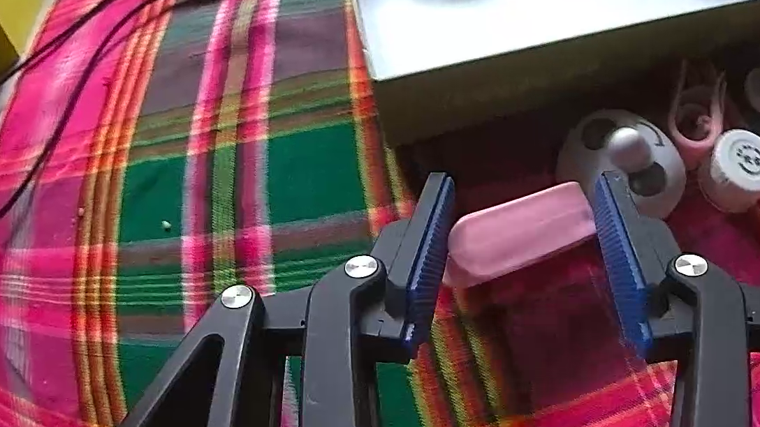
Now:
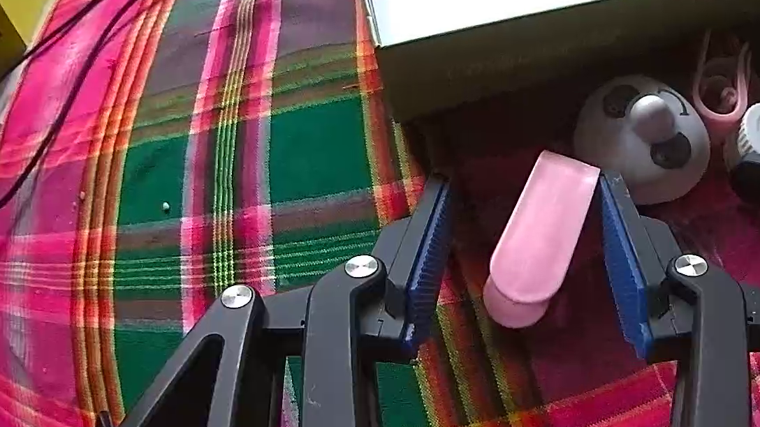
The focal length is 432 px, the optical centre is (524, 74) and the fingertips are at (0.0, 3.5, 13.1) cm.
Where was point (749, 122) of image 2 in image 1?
[722, 149]
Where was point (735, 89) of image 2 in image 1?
[710, 117]
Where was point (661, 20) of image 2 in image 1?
[641, 50]
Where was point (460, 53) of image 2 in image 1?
[450, 84]
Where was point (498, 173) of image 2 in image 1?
[485, 197]
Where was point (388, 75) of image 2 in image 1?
[382, 104]
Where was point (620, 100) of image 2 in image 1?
[598, 133]
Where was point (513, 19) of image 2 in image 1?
[501, 54]
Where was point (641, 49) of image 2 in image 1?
[621, 80]
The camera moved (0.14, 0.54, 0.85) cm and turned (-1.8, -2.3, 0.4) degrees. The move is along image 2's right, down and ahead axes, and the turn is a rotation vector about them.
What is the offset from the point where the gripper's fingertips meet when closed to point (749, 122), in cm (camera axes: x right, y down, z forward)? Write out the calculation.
Same point in image 1: (722, 149)
Lens distortion: too large to triangulate
Depth by eye ~ 12.9 cm
Right of the camera ~ 7.5 cm
Down from the camera ~ 1.6 cm
From the fingertips = (right, down, depth) - fingertips = (7.5, 1.6, 12.9) - (0.0, 3.5, 13.1) = (7.5, -1.9, -0.2) cm
Between the fingers? no
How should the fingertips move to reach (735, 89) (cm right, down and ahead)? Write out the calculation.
Same point in image 1: (710, 117)
Lens distortion: large, but it mostly cancels out here
With the camera's turn undone = (710, 117) rotated by (1.8, 2.3, -0.4) degrees = (731, 103)
Disparity in y = 103 - 89 = 14 px
Pixels from centre = 103 - 74 = 29 px
Depth = (focal length * move down - pixels from centre * move ahead) / disparity = (432 * 0.54 - 29 * 0.85) / 14 = (233.28 - 24.65) / 14 = 208.63 / 14 = 14.9 cm
Right of the camera ~ 8.0 cm
Down from the camera ~ 0.6 cm
From the fingertips = (right, down, depth) - fingertips = (8.0, 0.6, 14.9) - (0.0, 3.5, 13.1) = (8.0, -2.9, 1.8) cm
Between the fingers? no
